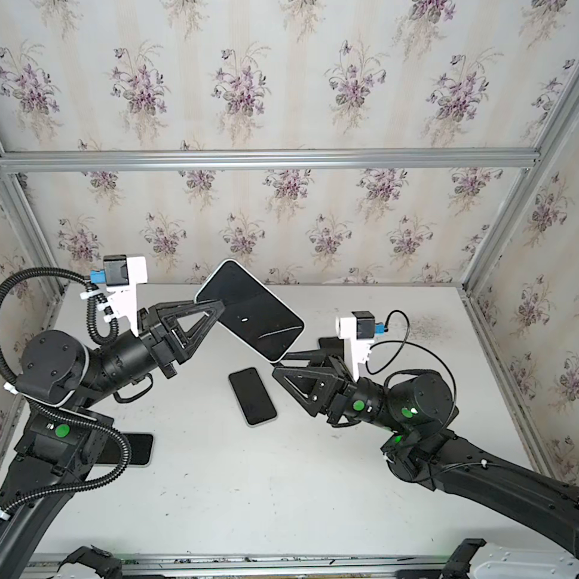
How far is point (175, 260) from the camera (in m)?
1.23
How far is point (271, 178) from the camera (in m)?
1.08
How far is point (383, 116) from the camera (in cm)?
96.4
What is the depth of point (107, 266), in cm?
47.7
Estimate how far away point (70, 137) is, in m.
1.00
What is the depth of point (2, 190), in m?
0.99
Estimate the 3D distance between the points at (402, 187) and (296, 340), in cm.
69.3
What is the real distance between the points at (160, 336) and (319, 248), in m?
0.82
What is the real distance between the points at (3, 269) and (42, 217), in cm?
20.0
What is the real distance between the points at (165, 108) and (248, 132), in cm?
18.8
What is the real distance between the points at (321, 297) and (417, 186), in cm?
37.8
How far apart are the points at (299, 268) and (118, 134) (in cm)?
58.0
